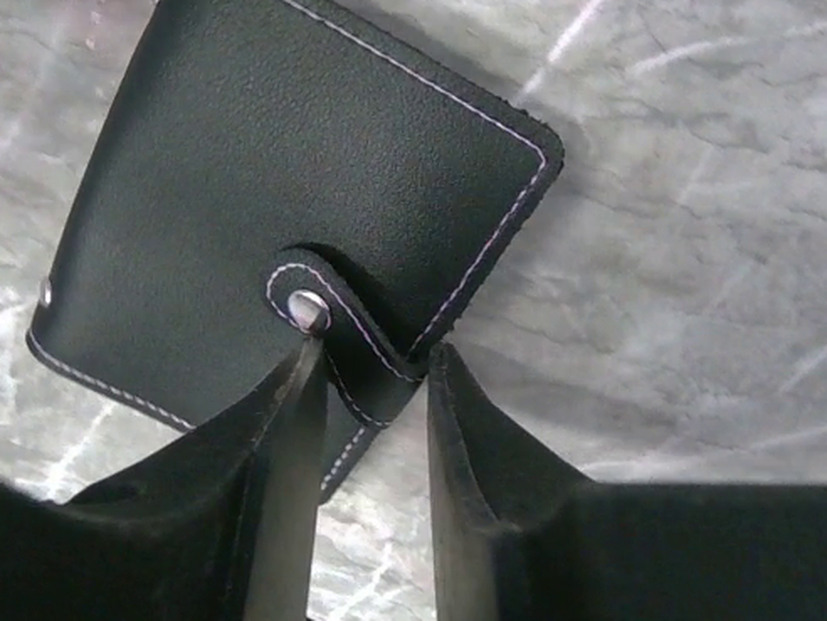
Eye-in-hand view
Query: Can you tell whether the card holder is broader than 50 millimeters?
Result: Yes
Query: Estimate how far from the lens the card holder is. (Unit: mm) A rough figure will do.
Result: Approximately 135 millimeters
